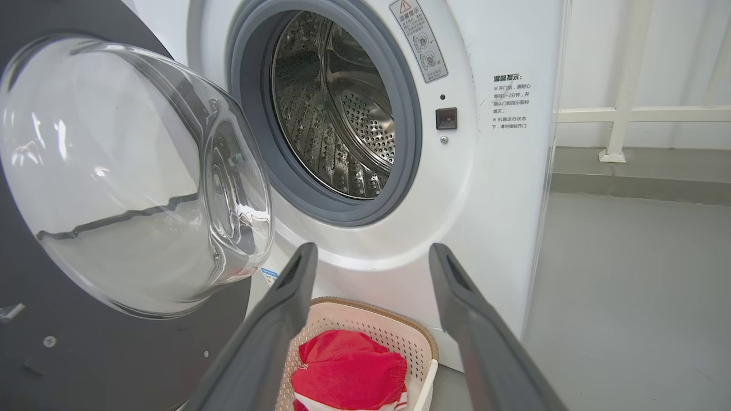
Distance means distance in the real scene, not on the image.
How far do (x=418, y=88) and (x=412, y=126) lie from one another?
40mm

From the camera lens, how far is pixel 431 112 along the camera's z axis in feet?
0.975

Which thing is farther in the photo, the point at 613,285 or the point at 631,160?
the point at 631,160

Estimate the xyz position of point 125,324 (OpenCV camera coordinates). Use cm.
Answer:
(-20.6, 10.2, 23.3)

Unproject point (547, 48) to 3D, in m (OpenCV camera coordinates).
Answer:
(0.138, -0.119, 0.210)

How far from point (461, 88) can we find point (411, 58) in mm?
58

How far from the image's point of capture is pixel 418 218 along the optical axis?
0.378 meters

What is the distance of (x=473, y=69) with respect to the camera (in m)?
0.241

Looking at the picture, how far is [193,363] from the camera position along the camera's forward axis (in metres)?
0.301

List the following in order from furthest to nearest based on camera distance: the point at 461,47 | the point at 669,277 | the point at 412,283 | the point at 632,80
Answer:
the point at 632,80 > the point at 669,277 > the point at 412,283 > the point at 461,47

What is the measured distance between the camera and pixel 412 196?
1.205ft

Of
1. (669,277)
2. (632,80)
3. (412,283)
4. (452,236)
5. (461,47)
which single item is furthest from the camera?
(632,80)

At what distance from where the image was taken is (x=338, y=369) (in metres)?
0.409

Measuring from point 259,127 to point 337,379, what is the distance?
41.2cm

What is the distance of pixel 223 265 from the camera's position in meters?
0.298

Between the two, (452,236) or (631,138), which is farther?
(631,138)

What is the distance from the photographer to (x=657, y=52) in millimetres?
786

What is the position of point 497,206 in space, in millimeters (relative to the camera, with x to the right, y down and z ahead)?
(137, 1, 294)

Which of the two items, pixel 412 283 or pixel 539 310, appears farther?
pixel 539 310

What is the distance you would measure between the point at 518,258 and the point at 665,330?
44.8 centimetres

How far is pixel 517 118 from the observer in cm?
24.4

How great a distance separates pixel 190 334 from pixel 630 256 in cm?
89.2

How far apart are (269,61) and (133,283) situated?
355mm
